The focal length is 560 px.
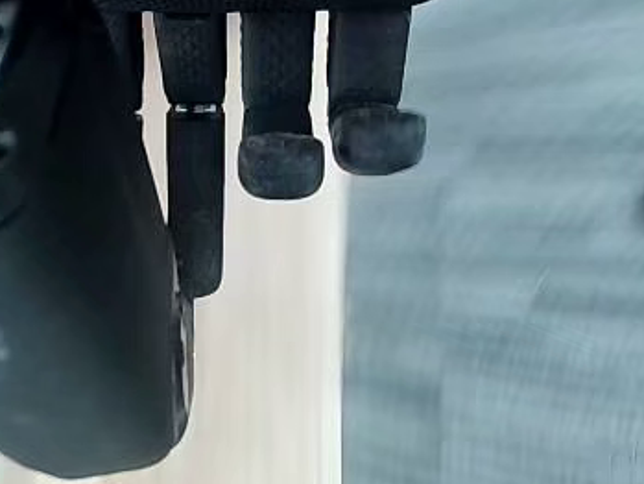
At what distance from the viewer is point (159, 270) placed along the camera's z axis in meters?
0.07

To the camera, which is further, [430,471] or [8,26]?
[430,471]

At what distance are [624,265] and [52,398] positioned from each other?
57.6 centimetres

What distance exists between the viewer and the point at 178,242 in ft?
0.43

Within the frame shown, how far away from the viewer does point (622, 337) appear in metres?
0.56

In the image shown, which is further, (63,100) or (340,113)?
(340,113)

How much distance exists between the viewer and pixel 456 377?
2.050 feet

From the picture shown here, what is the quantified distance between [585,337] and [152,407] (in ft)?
1.85

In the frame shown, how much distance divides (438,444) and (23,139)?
2.124 feet

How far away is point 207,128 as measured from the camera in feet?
0.42

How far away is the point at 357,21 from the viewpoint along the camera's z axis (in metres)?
0.11

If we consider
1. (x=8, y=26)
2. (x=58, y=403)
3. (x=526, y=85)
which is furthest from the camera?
(x=526, y=85)

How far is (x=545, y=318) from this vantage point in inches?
22.98

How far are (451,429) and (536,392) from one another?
96mm

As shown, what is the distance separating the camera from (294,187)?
0.13 metres

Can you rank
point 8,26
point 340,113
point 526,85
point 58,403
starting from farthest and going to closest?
point 526,85 → point 340,113 → point 58,403 → point 8,26

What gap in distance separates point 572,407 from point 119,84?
601 millimetres

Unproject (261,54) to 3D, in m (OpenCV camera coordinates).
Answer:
(-0.014, -0.043, 0.122)

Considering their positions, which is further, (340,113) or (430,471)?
(430,471)

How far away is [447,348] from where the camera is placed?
62.8 centimetres

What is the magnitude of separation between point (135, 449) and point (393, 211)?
0.58 m

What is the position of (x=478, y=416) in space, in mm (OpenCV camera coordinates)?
(155, 175, 616)

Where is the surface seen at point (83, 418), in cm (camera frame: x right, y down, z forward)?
(-2.9, 2.1, 6.7)
